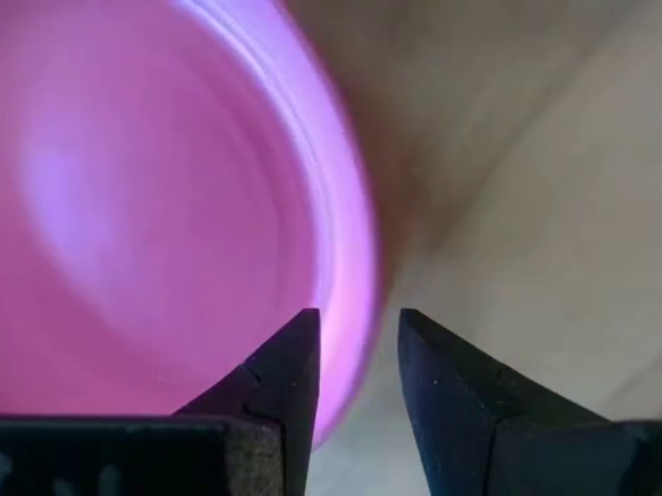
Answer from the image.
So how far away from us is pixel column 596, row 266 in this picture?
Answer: About 11.9 cm
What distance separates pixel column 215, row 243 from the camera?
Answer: About 14.1 cm
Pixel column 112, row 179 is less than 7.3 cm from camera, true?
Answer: Nope
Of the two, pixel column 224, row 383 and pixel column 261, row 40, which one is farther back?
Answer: Pixel column 261, row 40
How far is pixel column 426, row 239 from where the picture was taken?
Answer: About 12.8 cm
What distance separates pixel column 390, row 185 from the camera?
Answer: About 12.5 cm
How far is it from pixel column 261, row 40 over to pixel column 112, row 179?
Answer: About 6.5 cm
